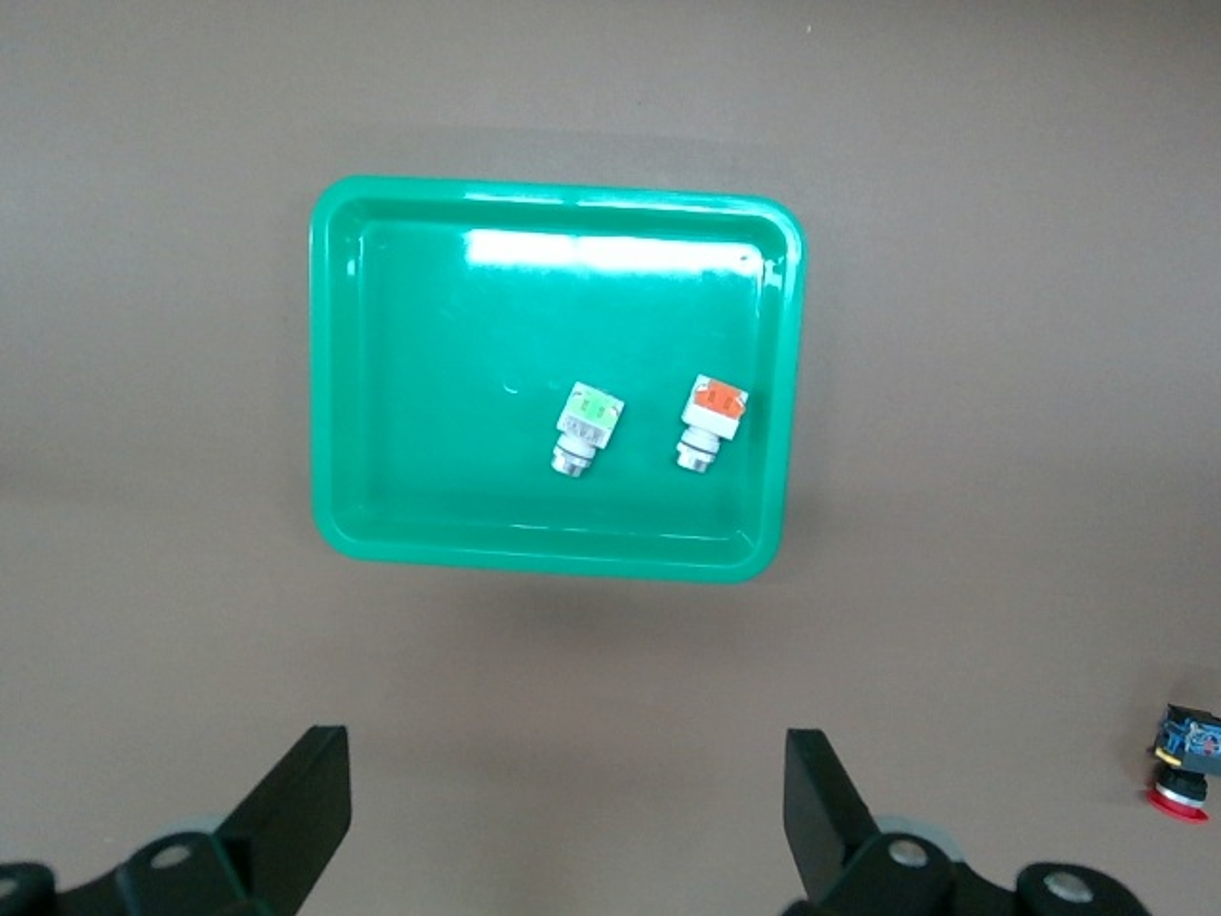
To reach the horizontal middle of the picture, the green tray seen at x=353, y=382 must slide right.
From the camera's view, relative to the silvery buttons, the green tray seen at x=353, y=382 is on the left.
